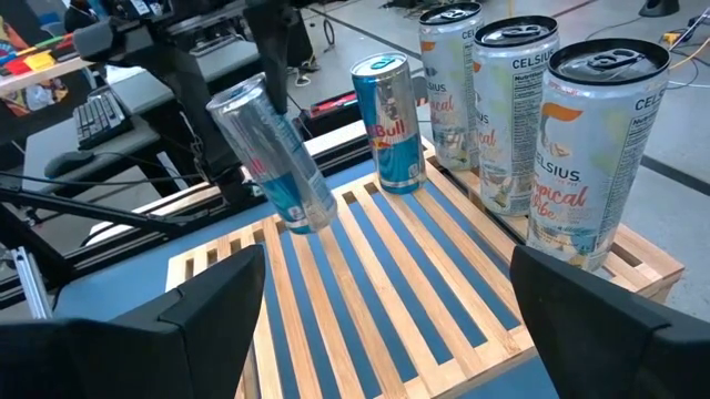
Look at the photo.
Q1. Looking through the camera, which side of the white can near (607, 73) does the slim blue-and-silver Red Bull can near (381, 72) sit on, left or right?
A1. left

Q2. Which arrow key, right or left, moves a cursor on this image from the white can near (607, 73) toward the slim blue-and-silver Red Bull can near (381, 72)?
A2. left

